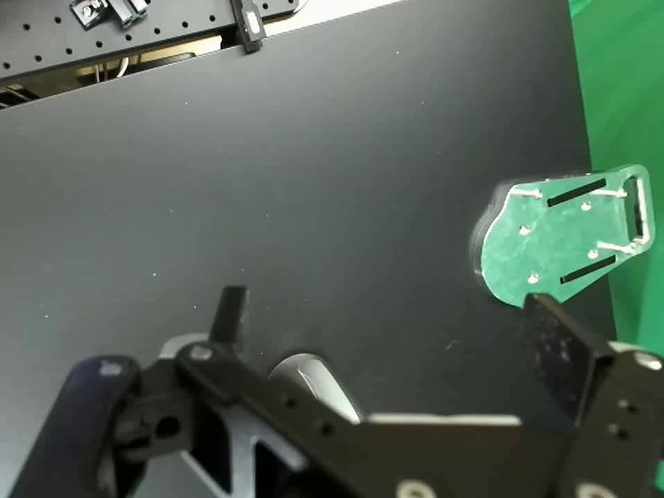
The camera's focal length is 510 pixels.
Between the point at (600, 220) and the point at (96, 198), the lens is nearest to the point at (96, 198).
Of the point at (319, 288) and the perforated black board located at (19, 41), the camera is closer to the perforated black board located at (19, 41).
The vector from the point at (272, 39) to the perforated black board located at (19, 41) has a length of 10.1 inches.
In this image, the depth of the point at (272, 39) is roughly 22.1 inches.
